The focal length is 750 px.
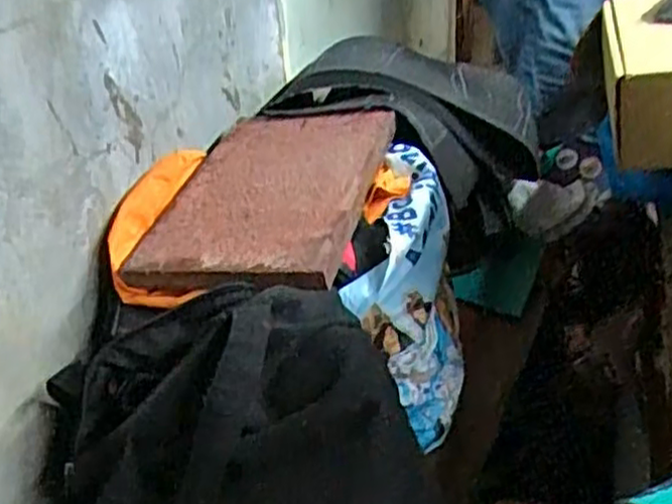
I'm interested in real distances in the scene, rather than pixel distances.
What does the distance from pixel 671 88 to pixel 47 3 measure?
1.516ft

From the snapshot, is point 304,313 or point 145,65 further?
point 145,65

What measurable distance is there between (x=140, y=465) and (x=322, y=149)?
0.344m

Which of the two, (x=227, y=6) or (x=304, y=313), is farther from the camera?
(x=227, y=6)

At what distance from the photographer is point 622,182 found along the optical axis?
1.869 ft

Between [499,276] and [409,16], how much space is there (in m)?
0.870

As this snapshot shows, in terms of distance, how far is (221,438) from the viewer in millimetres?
510

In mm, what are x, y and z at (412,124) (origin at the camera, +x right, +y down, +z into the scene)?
(81, -135, 792)

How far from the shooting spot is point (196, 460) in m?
0.517

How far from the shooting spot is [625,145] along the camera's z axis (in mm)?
540

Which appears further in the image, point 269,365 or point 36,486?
point 36,486

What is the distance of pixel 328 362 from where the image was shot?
19.42 inches

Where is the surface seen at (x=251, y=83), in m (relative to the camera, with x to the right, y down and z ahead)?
(-0.097, -0.193, 0.857)

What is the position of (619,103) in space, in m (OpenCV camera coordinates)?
(0.196, -0.103, 0.518)

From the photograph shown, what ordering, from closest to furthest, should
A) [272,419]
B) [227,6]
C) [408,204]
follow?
1. [272,419]
2. [408,204]
3. [227,6]

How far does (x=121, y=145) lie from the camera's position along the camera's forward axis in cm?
66.6

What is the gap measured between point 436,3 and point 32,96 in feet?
4.476

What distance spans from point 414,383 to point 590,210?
39.1 centimetres

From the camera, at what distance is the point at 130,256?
63.2cm

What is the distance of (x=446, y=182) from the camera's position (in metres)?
0.832

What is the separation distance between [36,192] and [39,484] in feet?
0.767

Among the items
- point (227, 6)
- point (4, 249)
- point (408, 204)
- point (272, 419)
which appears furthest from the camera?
point (227, 6)

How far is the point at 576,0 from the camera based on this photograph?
1100mm
